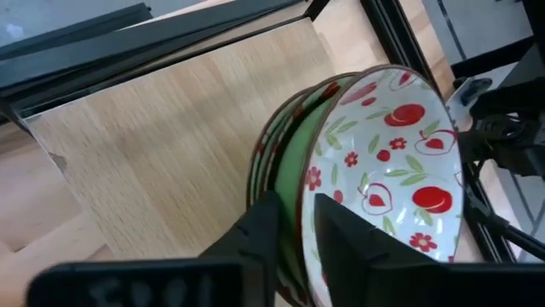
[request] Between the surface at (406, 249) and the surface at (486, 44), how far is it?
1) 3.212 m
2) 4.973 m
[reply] 1
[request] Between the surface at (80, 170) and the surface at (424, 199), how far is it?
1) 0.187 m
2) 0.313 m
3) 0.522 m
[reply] 1
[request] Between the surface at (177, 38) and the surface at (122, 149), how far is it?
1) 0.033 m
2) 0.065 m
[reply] 2
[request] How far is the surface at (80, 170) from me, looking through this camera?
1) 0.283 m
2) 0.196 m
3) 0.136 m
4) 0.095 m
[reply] 3
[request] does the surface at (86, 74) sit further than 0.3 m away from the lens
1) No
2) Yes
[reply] 1
